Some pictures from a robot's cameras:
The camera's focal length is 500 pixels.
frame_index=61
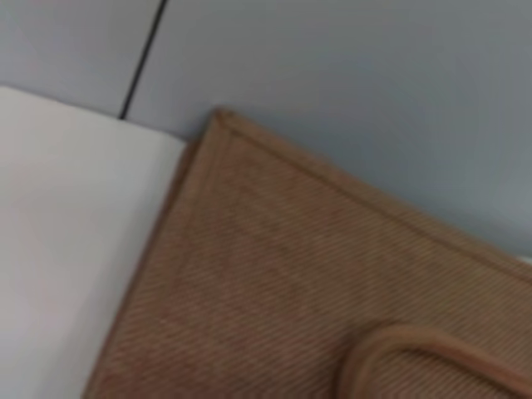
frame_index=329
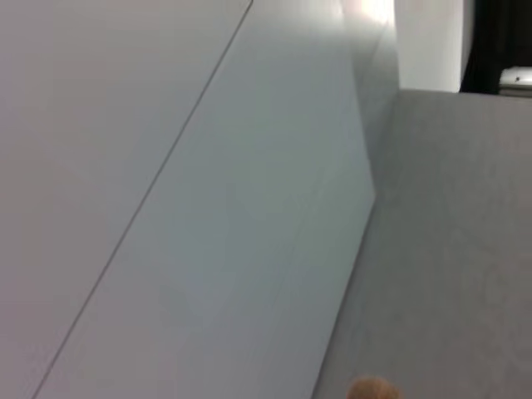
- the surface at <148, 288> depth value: 20 inches
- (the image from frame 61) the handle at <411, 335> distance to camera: 11 inches
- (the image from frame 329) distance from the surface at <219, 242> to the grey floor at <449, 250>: 30 inches
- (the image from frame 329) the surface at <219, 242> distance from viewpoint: 24 inches
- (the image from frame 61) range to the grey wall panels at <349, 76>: 12 inches
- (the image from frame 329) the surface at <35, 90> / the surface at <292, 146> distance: 19 inches
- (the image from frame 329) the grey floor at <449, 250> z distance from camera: 47 inches
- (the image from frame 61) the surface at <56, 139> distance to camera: 11 inches
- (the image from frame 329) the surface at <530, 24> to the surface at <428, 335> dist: 99 inches
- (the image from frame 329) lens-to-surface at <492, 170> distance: 51 inches
